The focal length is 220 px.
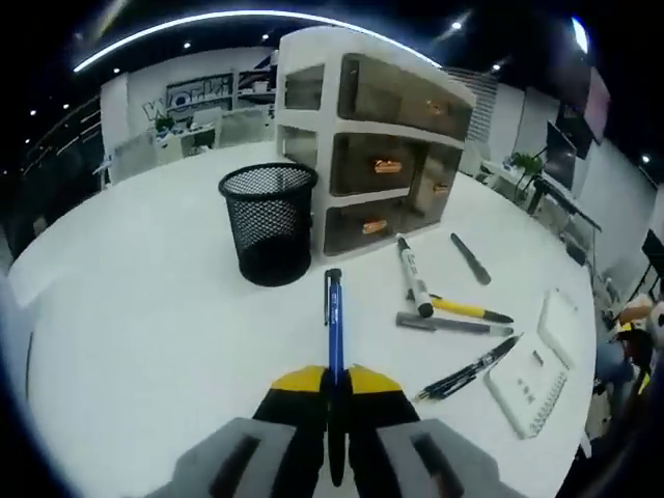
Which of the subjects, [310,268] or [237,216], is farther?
[310,268]

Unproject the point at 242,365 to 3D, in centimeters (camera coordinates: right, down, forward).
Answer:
(-7.2, 7.9, 14.4)

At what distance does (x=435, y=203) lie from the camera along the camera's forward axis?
0.29 metres

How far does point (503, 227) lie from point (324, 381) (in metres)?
0.51

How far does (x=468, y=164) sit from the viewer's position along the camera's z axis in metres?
3.64

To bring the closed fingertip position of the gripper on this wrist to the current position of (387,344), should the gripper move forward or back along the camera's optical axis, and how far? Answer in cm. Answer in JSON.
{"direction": "forward", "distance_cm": 4.8}

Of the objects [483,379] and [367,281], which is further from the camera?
[367,281]

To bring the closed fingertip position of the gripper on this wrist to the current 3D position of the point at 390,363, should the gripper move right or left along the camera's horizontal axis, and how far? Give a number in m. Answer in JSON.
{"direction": "right", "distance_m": 0.046}

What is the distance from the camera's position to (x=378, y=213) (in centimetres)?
23.3

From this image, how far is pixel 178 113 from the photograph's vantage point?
9.009ft

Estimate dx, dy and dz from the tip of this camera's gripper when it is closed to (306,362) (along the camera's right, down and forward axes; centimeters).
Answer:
(-2.0, 2.5, 3.0)

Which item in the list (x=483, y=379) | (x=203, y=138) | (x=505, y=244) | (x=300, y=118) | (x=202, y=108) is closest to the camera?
(x=483, y=379)

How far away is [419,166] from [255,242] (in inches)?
7.70

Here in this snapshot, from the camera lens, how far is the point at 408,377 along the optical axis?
5.89 inches

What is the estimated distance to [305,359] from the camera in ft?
0.51

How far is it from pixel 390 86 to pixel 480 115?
192.31 inches

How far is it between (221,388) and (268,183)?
0.20 meters

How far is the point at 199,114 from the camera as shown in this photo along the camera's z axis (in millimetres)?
2262

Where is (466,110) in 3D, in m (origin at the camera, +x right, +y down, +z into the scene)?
(0.174, -0.205, 0.201)

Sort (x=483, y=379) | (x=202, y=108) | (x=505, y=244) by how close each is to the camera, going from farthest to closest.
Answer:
(x=202, y=108), (x=505, y=244), (x=483, y=379)

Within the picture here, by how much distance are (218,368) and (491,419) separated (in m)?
0.23

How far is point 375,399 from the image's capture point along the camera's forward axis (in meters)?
0.07

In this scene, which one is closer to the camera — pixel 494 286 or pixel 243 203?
pixel 243 203

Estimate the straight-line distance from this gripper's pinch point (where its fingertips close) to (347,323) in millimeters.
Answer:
63

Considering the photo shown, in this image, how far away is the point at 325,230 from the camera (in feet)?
0.69

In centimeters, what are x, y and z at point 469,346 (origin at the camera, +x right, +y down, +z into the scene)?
(12.7, 7.9, 17.1)

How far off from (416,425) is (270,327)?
14.6cm
